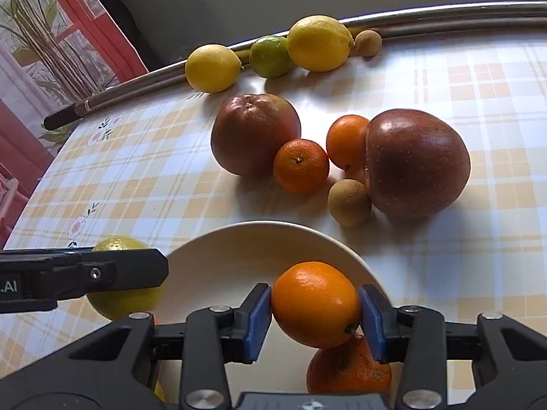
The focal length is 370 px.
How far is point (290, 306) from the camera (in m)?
0.127
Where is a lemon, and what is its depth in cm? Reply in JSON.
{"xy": [319, 43], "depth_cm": 31.9}
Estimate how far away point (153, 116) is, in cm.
43.1
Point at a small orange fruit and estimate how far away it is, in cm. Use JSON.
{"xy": [313, 300], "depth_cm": 12.5}
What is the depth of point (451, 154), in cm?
18.0
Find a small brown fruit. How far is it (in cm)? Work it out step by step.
Position in the image: (349, 204)
Edges: (340, 180), (357, 225)
Apparent size = sqrt((357 - 340)^2 + (225 - 180)^2) = 48 px
Real size ≈ 2.9 cm
Depth = focal length * real size / apparent size = 370 * 2.9 / 48 = 22.4 cm
